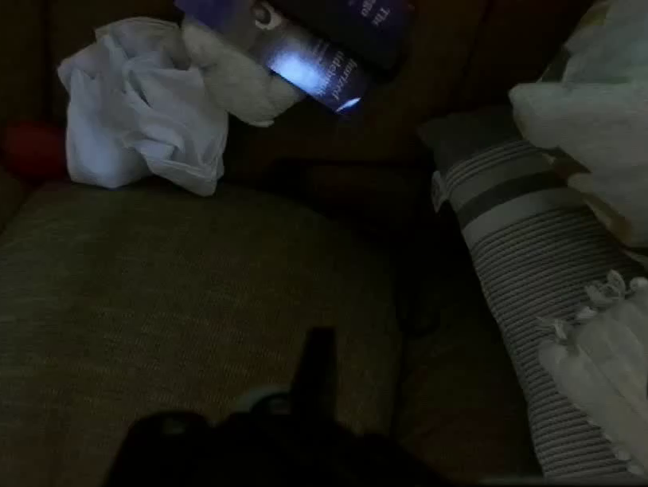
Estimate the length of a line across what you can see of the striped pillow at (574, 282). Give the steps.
True size ≈ 15.9 cm
Edges: (492, 316), (632, 259)
Size in the image = √((632 − 492)² + (316 − 259)²) = 151 px
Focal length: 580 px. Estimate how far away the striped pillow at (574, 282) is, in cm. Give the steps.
Distance = focal length × true size ÷ size in the image = 580 × 15.9 ÷ 151 = 61.1 cm
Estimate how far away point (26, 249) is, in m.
0.678
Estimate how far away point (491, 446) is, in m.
0.648
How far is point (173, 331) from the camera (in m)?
0.615
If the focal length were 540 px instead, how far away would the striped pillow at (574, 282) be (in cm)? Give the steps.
Distance = focal length × true size ÷ size in the image = 540 × 15.9 ÷ 151 = 56.9 cm
